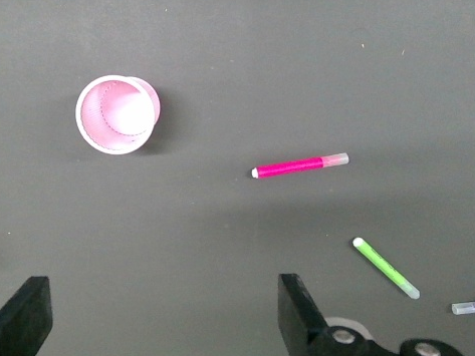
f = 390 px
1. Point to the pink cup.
(117,115)
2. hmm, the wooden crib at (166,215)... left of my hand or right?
No wooden crib in view, so I can't say.
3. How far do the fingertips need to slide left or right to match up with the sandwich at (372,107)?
I can't tell, because I don't see any sandwich.
